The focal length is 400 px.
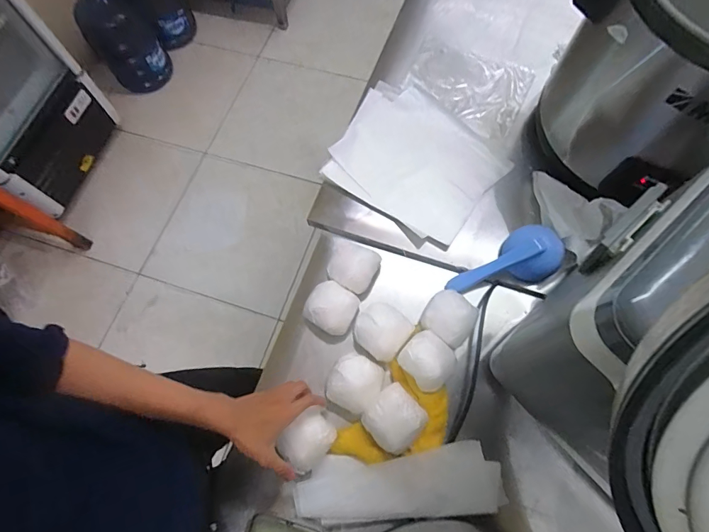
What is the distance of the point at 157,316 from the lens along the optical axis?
156.1cm

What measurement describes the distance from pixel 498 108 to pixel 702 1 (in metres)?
0.372

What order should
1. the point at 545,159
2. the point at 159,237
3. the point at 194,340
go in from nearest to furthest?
1. the point at 545,159
2. the point at 194,340
3. the point at 159,237

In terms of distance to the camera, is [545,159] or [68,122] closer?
[545,159]

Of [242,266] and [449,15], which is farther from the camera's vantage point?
[242,266]

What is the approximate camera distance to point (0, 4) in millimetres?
1421

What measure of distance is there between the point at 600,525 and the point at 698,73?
655 millimetres

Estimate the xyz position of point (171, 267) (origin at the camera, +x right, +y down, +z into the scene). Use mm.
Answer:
(-784, 8, 1700)

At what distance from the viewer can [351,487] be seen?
58.2 cm

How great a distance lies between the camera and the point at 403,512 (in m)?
0.573

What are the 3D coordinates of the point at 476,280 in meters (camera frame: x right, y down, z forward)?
(0.211, 0.025, 0.687)

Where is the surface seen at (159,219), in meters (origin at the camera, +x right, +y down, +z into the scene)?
(-0.905, -0.215, 1.834)

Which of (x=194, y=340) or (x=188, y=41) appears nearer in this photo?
(x=194, y=340)

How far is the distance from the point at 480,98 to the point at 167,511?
0.922m

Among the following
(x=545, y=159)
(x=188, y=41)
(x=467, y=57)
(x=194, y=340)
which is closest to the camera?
(x=545, y=159)

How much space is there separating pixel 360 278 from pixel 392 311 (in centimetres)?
8.0

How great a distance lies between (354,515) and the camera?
0.573m

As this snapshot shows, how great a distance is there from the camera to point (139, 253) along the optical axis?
176.3 cm

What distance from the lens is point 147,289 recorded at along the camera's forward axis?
1.650m

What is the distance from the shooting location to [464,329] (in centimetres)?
64.4

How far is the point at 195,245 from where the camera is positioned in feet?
5.690

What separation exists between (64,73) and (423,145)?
1.721 m

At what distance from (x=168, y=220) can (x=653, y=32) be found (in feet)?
5.911
